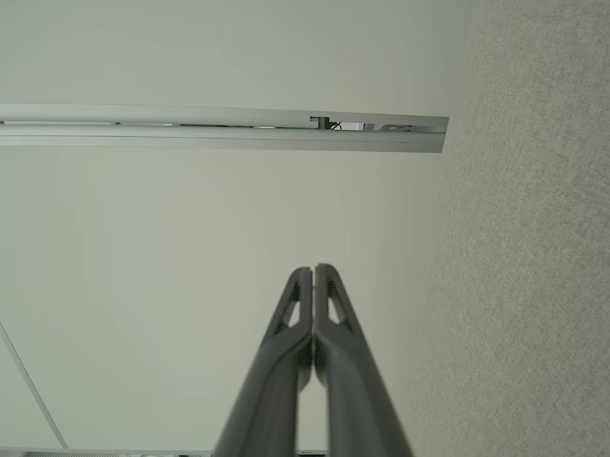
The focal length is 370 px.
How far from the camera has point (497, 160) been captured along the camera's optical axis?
0.276 metres

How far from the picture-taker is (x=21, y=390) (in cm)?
87.6

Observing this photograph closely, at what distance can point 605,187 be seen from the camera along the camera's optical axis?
0.169 meters

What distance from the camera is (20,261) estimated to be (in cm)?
71.1

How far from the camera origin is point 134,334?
2.643ft

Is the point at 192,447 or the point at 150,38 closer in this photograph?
the point at 150,38

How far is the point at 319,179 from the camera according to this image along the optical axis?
0.640m

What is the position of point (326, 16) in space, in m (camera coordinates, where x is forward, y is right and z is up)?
(0.522, 0.032, 0.304)

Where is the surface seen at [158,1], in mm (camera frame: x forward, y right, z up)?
(509, -206, 319)

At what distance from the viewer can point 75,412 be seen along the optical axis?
3.038 ft

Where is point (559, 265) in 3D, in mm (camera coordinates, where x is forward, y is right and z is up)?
(200, 138, -20)

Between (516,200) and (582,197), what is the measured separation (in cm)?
6.2

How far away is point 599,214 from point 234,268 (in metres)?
0.627

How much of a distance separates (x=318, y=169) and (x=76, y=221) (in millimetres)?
447

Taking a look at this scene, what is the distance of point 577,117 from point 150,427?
1.096 metres

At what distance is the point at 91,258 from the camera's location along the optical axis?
2.341 ft

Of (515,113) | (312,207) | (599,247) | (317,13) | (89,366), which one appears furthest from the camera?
(89,366)

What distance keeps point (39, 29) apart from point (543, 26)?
632 millimetres

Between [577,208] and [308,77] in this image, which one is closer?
[577,208]

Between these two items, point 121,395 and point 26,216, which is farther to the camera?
point 121,395

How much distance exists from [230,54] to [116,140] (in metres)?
0.234

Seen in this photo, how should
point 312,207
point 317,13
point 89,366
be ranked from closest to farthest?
1. point 317,13
2. point 312,207
3. point 89,366

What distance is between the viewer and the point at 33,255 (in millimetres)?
706
